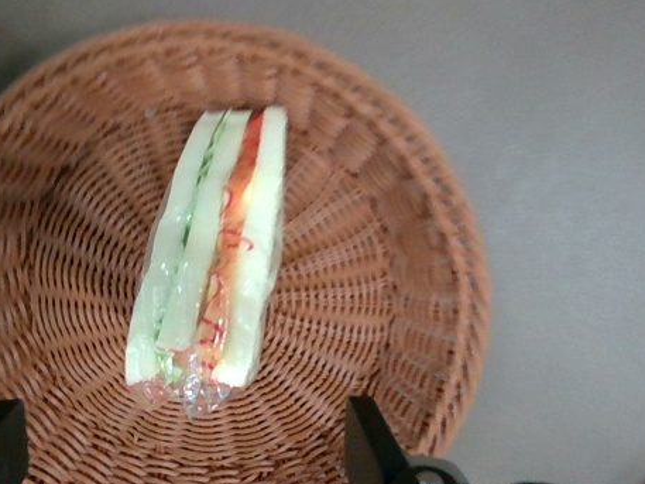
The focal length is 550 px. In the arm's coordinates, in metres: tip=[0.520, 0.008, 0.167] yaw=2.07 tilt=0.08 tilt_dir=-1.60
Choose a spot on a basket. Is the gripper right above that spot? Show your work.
Basket: at (395, 225)
Going straight down, the gripper lands at: (238, 337)
Gap right in the picture ≈ 0.078 m
Gap up in the picture ≈ 0.037 m
Picture right, in the arm's axes = (cos(yaw), sin(yaw)) = (cos(2.07), sin(2.07)) = (-0.479, 0.878)
Picture up, in the arm's axes = (-sin(yaw), cos(yaw)) = (-0.878, -0.479)
Move = gap right × picture right + gap up × picture up = 0.078 × (-0.479, 0.878) + 0.037 × (-0.878, -0.479) = (-0.070, 0.051) m
Goal = tip + move = (0.520, 0.008) + (-0.070, 0.051) = (0.450, 0.059) m
Length of the move = √((-0.070)² + 0.051²) = 0.087 m
Lined up (within 0.02 m)? 0.087 ≥ 0.02, so no
